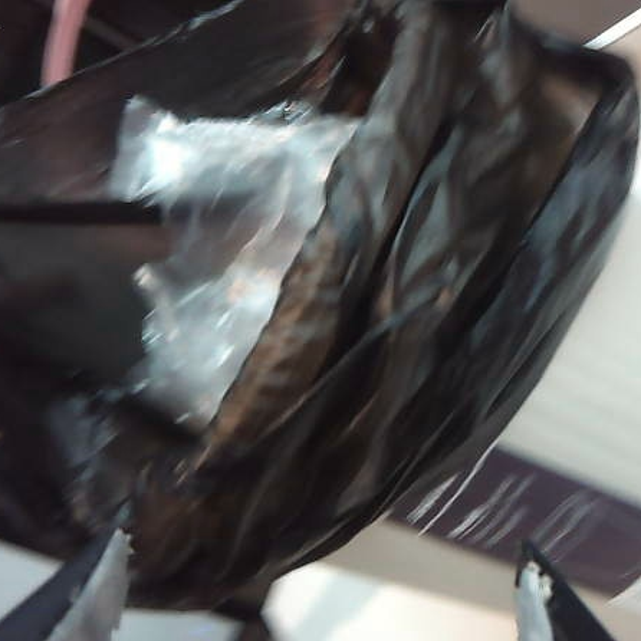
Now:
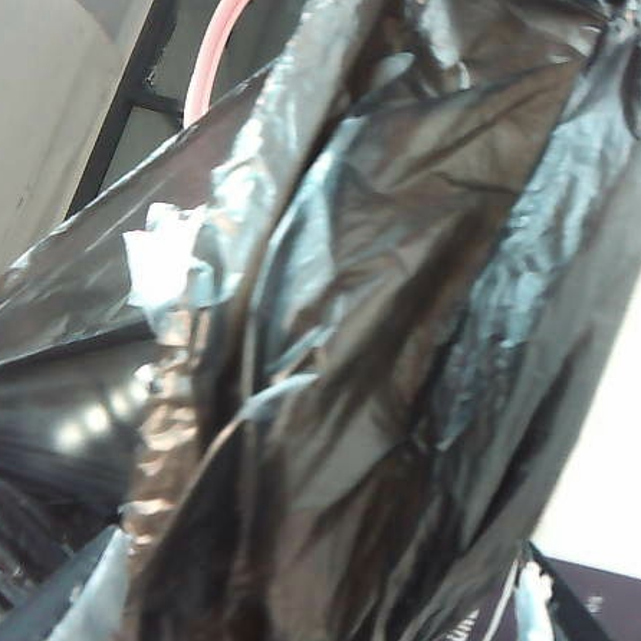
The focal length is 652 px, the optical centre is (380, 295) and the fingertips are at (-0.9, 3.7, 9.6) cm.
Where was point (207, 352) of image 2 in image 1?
[354, 277]
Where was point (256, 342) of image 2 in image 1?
[395, 276]
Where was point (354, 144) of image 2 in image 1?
[462, 150]
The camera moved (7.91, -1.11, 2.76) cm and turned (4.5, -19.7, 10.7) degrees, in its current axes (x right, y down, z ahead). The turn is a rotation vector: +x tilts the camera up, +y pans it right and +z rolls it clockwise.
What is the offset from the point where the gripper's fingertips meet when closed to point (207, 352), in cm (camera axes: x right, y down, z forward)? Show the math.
In image 1: (354, 277)
Lens distortion: small
Corrected for the turn = (354, 277) rotated by (-4.5, 19.7, -10.7) degrees = (585, 312)
Parallax in x = 585 - 207 = 378 px
Pixels from centre = 585 - 380 = 205 px
Depth = (focal length * move right - pixels from centre * move ahead) / parallax = (652 * 7.91 - 205 * 2.76) / 378 = (5157.32 - 565.8) / 378 = 4591.52 / 378 = 12.1 cm
Right of the camera = (x - centre x) * depth / focal length = (207 - 380) * 12.1 / 652 = -3.2 cm
Down from the camera = (y - centre y) * depth / focal length = (352 - 295) * 12.1 / 652 = 1.1 cm
From the fingertips = (right, down, depth) - fingertips = (-3.2, 1.1, 12.1) - (-0.9, 3.7, 9.6) = (-2.3, -2.6, 2.5) cm
Between the fingers? no
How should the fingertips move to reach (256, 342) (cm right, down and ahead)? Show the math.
In image 1: (395, 276)
Lens distortion: small
Corrected for the turn = (395, 276) rotated by (-4.5, 19.7, -10.7) degrees = (630, 303)
Parallax in x = 630 - 256 = 374 px
Pixels from centre = 630 - 380 = 250 px
Depth = (focal length * move right - pixels from centre * move ahead) / parallax = (652 * 7.91 - 250 * 2.76) / 374 = (5157.32 - 690) / 374 = 4467.32 / 374 = 11.9 cm
Right of the camera = (x - centre x) * depth / focal length = (256 - 380) * 11.9 / 652 = -2.3 cm
Down from the camera = (y - centre y) * depth / focal length = (342 - 295) * 11.9 / 652 = 0.9 cm
From the fingertips = (right, down, depth) - fingertips = (-2.3, 0.9, 11.9) - (-0.9, 3.7, 9.6) = (-1.4, -2.8, 2.3) cm
Between the fingers? no
